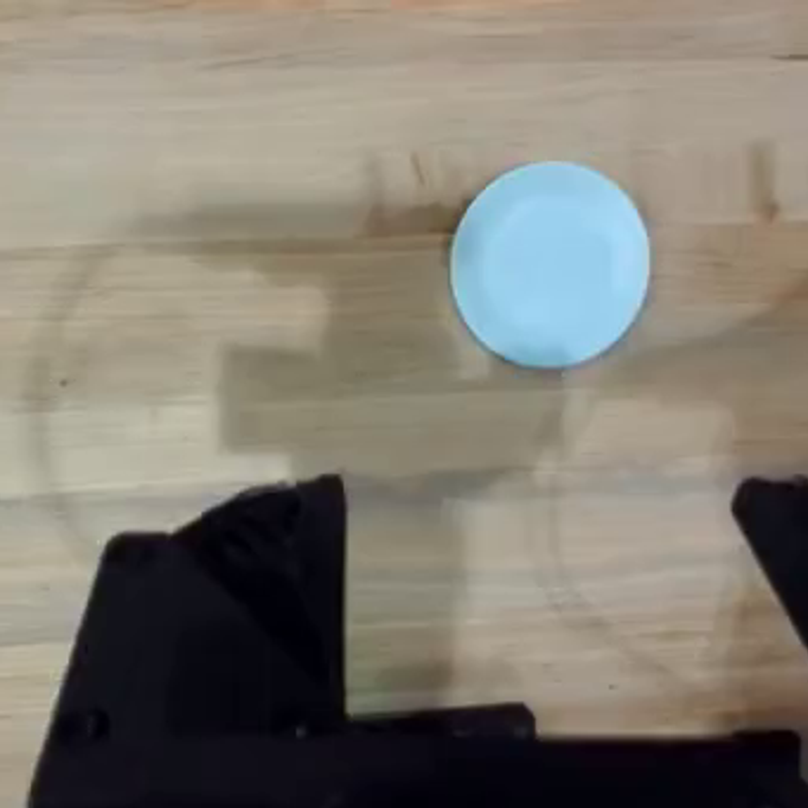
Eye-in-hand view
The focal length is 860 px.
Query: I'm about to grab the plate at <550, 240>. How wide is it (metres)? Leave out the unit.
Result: 0.113
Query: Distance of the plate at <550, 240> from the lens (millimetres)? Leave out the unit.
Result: 490
